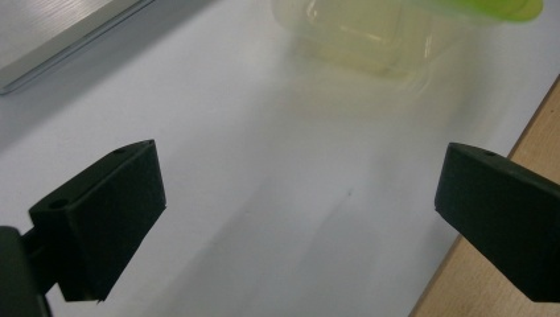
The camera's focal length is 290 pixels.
pixel of the container = [370, 40]
point [383, 71] or point [358, 167] in front = Point [358, 167].
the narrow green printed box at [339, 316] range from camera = No narrow green printed box visible.
point [272, 114] distance from viewpoint = 15.6 cm.
